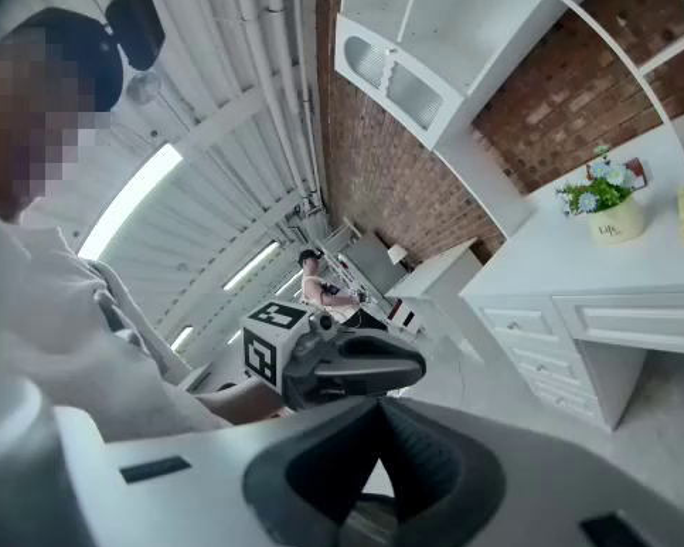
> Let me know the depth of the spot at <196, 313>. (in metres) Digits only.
4.018
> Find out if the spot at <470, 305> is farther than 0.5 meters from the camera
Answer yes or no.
Yes
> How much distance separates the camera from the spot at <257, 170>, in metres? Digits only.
2.507
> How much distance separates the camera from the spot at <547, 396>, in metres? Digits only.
0.571
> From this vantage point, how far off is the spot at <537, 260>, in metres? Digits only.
0.464
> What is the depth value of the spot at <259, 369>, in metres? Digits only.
0.213
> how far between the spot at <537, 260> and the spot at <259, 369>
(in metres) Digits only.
0.709
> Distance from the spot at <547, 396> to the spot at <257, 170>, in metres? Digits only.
3.264
